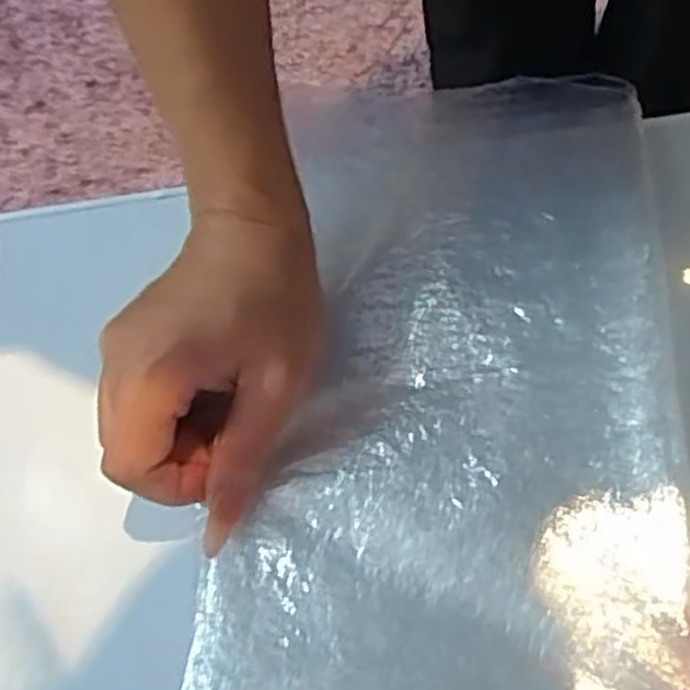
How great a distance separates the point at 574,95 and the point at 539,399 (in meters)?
0.142

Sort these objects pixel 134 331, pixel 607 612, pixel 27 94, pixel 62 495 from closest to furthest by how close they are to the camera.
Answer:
1. pixel 607 612
2. pixel 134 331
3. pixel 62 495
4. pixel 27 94

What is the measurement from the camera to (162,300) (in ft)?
0.963

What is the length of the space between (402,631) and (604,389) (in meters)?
0.117

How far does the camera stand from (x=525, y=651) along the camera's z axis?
264mm

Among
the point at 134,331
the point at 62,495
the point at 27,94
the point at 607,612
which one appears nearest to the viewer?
the point at 607,612

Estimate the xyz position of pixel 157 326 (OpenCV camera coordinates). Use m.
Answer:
(-0.061, -0.005, 0.286)

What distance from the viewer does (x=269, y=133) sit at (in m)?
0.306

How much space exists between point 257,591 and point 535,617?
0.098 meters

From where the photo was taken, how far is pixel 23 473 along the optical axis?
334mm

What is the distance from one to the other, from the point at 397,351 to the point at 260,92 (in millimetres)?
103

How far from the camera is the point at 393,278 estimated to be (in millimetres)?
333

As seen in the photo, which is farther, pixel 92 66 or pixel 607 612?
pixel 92 66

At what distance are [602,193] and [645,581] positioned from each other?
16.1cm

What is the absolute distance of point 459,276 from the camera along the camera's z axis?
1.064 ft

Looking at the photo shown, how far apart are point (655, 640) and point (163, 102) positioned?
0.246 metres

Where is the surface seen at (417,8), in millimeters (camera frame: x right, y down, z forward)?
(97, -416, 1080)

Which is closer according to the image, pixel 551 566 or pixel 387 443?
pixel 551 566

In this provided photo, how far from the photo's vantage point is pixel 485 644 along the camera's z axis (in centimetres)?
26.7

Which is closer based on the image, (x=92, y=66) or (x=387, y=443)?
(x=387, y=443)

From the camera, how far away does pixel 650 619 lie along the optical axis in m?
0.255

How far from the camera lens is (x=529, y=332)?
31.1cm

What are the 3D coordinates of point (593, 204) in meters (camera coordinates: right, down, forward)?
(0.102, -0.057, 0.334)
